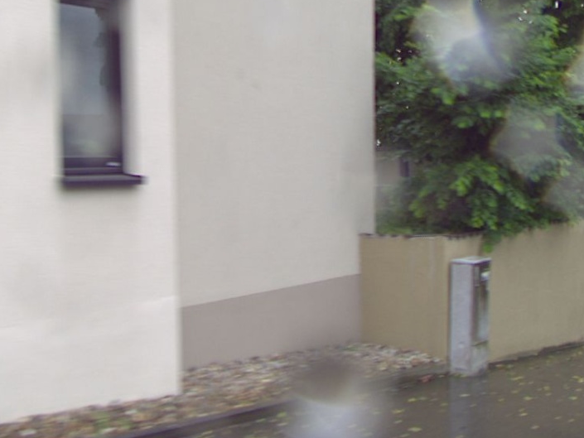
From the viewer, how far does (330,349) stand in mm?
8189

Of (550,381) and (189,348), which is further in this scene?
(550,381)

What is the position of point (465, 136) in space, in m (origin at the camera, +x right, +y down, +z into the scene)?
(1.77, -0.84, 9.20)

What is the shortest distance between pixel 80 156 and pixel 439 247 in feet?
13.9

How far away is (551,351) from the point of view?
405 inches

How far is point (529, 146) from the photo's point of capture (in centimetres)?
936

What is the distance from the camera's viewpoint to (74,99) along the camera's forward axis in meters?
5.95

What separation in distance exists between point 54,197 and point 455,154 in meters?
5.24

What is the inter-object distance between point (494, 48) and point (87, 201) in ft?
15.5

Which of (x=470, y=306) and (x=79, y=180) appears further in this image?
(x=470, y=306)

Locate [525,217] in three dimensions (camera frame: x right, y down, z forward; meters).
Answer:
(2.57, -0.02, 10.00)

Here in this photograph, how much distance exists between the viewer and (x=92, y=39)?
19.2 ft

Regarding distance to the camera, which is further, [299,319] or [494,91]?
[494,91]

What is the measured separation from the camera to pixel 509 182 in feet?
29.6

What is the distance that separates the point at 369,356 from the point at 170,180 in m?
3.18

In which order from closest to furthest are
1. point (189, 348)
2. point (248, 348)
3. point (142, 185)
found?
point (142, 185)
point (189, 348)
point (248, 348)

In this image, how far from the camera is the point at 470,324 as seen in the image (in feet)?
27.5

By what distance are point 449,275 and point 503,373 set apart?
4.35 feet

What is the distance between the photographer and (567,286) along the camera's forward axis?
10873mm

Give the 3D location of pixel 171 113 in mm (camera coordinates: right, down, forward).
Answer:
(-864, -732, 5873)

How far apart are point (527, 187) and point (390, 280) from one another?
7.00 feet

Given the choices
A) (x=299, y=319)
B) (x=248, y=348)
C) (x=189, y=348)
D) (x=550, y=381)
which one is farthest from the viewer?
(x=550, y=381)

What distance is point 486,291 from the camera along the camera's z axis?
8.40m
